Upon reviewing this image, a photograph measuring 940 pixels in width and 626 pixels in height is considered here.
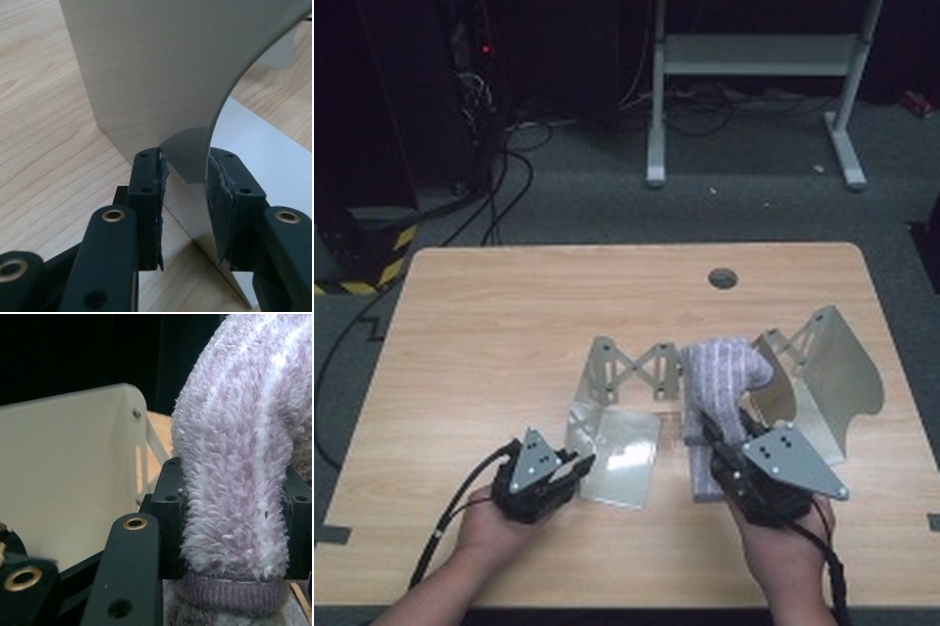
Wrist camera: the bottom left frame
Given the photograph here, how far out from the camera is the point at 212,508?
0.077 meters

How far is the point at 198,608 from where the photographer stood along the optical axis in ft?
0.244

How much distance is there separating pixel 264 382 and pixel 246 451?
2.2 cm

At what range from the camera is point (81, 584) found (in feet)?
0.233

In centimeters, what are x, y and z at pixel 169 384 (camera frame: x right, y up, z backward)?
(7.7, 45.4, -151.2)

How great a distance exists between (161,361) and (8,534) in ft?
4.316

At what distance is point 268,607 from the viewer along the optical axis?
0.222ft

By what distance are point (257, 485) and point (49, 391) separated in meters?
1.445

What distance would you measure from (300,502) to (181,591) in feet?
0.135

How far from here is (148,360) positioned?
1426 millimetres

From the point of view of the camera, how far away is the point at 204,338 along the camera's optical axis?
147.7 centimetres

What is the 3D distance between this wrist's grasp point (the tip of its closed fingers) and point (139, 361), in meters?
1.462

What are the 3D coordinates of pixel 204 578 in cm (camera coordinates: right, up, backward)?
(1.3, -2.9, -7.4)

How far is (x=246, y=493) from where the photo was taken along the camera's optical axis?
76 mm

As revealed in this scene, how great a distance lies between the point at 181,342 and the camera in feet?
4.659

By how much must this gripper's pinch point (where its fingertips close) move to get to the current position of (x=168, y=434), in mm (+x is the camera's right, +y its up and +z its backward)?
(-1, 76, -445)

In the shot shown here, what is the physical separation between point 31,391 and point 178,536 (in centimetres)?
140.9

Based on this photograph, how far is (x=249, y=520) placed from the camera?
7.3 cm

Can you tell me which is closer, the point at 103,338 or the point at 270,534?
the point at 270,534

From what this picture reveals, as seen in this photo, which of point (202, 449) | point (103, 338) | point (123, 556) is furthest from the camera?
point (103, 338)

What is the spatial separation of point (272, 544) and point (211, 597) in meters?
0.021

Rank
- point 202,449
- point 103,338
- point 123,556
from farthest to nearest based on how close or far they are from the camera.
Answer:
point 103,338 → point 202,449 → point 123,556

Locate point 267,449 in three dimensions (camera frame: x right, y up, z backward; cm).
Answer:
(3.2, 0.6, -7.8)

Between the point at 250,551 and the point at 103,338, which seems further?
the point at 103,338

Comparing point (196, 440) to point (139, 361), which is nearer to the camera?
point (196, 440)

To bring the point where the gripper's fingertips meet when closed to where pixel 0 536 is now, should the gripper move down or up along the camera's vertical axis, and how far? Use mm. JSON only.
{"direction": "down", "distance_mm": 49}

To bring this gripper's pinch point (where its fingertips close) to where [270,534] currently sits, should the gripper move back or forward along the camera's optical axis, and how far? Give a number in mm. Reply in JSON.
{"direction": "back", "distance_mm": 38}
